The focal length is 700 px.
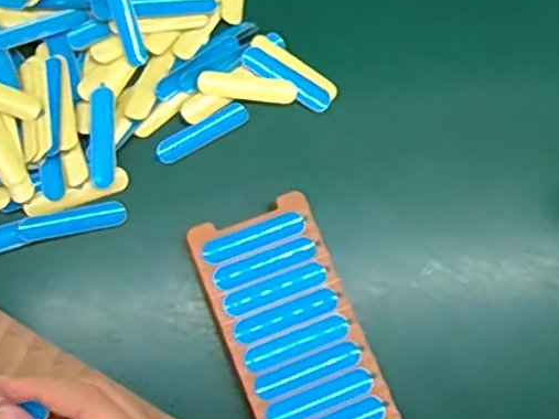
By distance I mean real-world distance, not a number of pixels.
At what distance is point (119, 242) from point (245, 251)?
0.08m

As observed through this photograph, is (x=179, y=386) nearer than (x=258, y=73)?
Yes

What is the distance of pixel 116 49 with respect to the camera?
0.42 metres

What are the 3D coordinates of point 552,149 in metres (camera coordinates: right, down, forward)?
(0.182, -0.041, 0.500)

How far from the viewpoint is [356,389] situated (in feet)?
1.32

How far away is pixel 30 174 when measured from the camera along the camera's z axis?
0.40 m

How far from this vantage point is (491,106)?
1.631ft

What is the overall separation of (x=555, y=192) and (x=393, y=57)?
0.14 meters

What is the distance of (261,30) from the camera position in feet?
1.47

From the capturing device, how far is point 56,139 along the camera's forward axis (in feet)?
1.30

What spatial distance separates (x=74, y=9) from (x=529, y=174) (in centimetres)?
31.9

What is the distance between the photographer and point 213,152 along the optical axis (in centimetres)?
43.2

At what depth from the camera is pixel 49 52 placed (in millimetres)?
412

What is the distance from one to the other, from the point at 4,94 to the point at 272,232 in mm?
180

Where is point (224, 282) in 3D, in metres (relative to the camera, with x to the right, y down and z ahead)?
(-0.032, 0.042, 0.400)

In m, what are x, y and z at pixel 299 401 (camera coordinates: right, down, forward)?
(0.010, 0.104, 0.392)

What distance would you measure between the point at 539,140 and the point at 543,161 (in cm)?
1.4

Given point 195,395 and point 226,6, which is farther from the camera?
point 226,6

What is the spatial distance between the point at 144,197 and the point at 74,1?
13.5 cm

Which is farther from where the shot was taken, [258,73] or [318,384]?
[258,73]

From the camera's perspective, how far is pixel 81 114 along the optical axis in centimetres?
41.0
